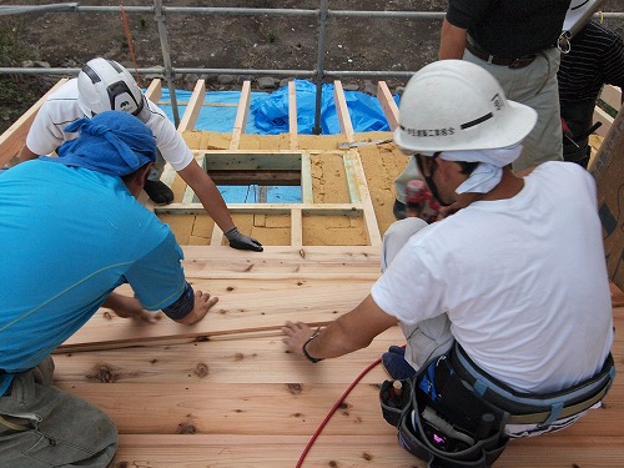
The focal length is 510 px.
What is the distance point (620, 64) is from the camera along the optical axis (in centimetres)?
347

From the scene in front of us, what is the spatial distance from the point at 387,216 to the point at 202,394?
2.51 m

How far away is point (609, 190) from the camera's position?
10.3 feet

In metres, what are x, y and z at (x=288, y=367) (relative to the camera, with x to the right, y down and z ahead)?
(-0.11, 0.61, 2.29)

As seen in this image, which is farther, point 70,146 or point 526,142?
point 526,142

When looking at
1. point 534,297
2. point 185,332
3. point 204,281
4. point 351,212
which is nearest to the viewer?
point 534,297

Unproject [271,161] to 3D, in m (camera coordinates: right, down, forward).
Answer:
(-0.38, -0.67, 4.78)

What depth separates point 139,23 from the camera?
43.2 feet

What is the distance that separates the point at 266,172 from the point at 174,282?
297cm

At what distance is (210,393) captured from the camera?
2.16 meters

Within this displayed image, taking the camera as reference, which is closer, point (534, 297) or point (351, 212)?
point (534, 297)

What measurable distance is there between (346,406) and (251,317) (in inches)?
25.5

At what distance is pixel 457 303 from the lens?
1.43 metres

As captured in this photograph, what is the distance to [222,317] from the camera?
2496 mm

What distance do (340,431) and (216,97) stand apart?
7061 millimetres

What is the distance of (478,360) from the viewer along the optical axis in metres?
1.59

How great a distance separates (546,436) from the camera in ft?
6.79

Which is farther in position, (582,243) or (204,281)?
(204,281)

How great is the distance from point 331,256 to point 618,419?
1732mm

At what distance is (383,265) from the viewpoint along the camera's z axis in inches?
76.4

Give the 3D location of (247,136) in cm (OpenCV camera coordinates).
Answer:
(-65, -98, 518)

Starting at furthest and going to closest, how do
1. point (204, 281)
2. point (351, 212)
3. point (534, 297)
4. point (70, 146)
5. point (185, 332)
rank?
point (351, 212)
point (204, 281)
point (185, 332)
point (70, 146)
point (534, 297)

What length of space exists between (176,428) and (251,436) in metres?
0.31
